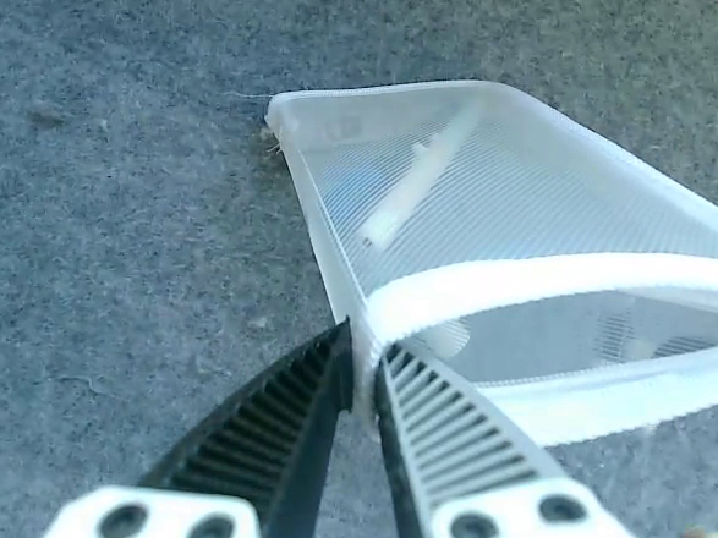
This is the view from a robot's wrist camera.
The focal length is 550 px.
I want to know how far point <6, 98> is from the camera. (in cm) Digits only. 29.1
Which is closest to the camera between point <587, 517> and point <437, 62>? point <587, 517>
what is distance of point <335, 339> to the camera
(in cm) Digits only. 13.1
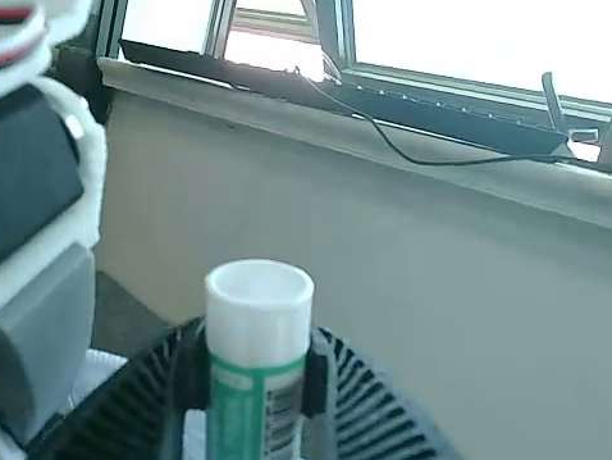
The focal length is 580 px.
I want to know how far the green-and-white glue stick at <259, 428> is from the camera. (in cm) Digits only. 11.7
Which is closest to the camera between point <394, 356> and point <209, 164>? point <394, 356>
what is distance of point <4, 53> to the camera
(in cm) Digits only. 8.7
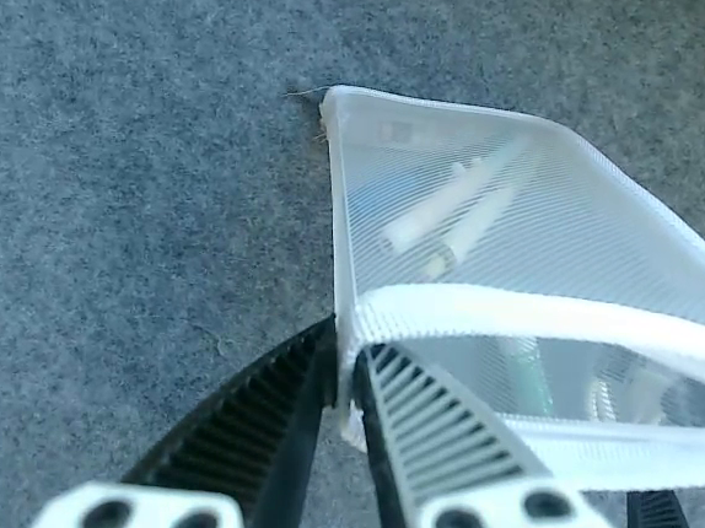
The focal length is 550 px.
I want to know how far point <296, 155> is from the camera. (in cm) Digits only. 29.8
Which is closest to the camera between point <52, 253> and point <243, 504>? point <243, 504>
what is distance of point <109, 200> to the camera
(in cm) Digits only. 28.8
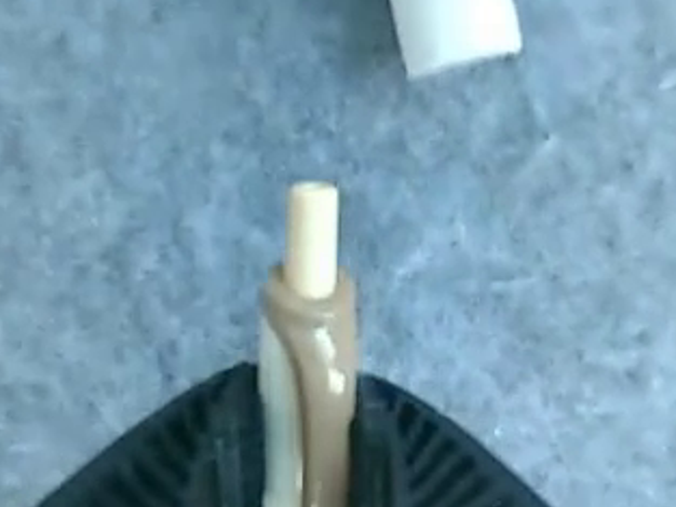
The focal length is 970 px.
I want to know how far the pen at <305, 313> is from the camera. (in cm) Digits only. 11.6
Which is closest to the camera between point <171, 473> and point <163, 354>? point <171, 473>
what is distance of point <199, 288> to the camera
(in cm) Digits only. 18.4
